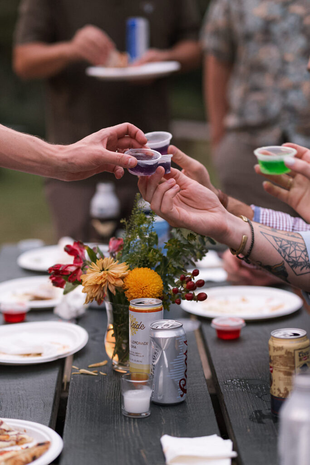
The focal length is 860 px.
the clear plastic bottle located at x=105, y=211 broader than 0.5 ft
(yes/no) No
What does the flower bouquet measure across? About 0.8 ft, judging by the image.
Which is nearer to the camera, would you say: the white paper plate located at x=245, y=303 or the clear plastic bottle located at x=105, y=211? It's the white paper plate.
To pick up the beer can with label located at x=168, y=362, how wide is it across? That'd be about 0.2 ft.
